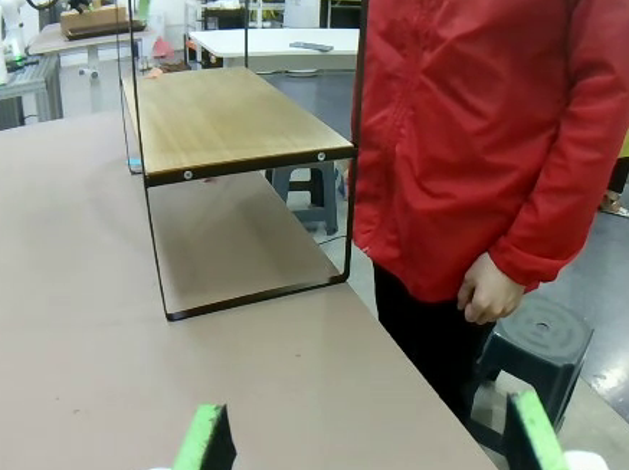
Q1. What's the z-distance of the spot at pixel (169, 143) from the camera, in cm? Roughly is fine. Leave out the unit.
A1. 50

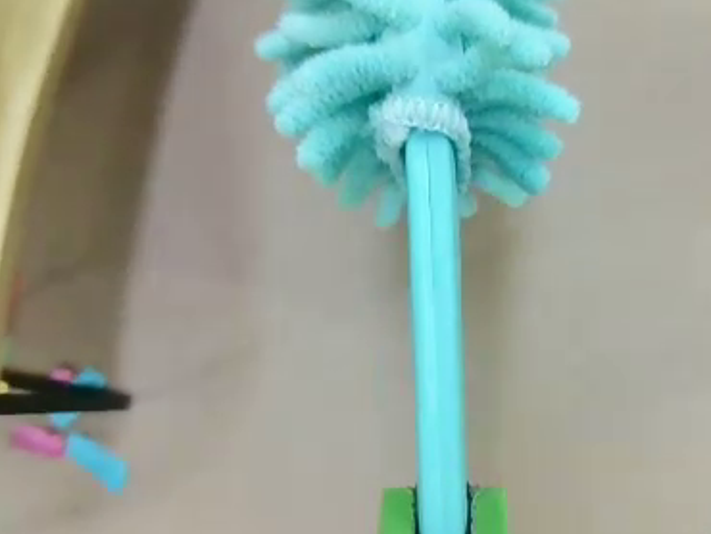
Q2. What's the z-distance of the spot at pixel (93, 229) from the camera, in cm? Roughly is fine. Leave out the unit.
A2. 48

